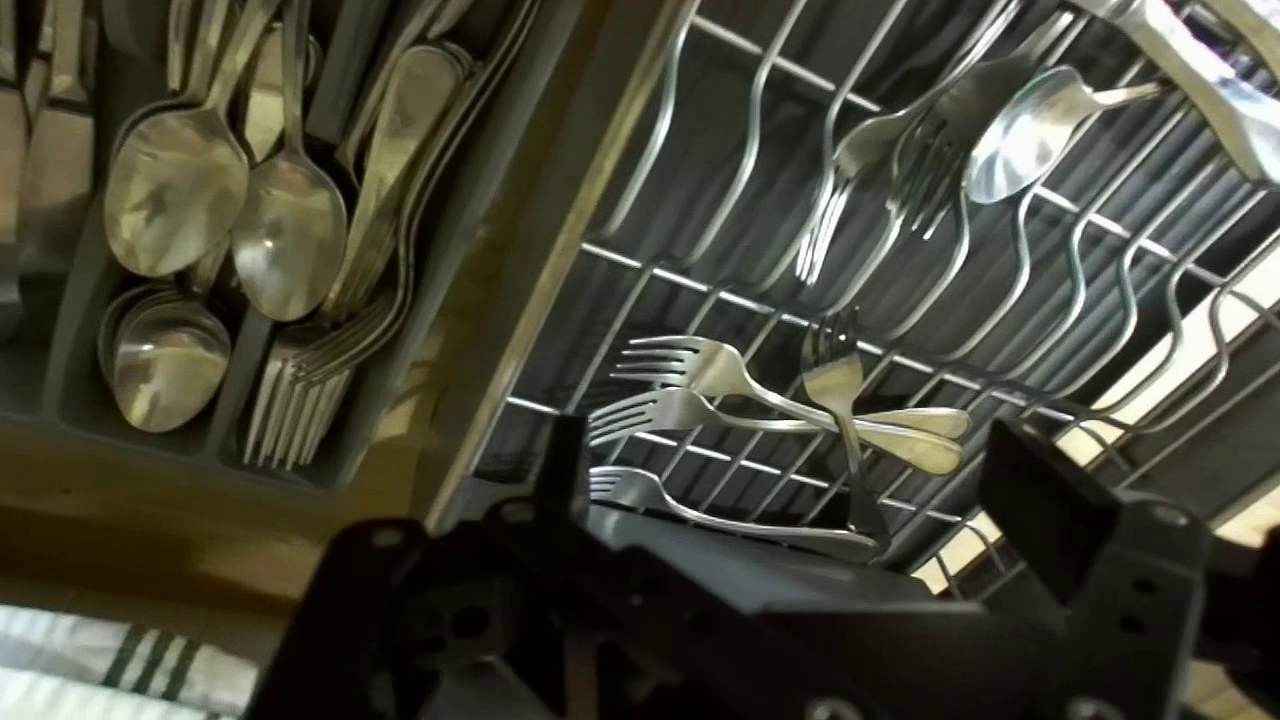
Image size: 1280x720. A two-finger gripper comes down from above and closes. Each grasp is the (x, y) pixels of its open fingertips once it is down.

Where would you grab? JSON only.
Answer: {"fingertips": [[1030, 267], [1062, 302]]}

